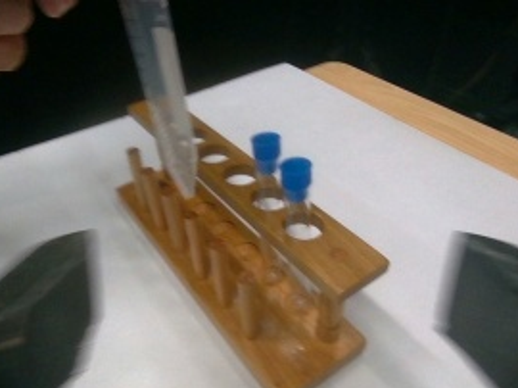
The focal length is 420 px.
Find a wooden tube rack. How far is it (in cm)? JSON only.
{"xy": [269, 281], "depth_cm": 29.2}
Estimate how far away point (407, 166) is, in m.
0.40
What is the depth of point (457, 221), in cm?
34.3
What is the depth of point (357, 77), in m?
0.59
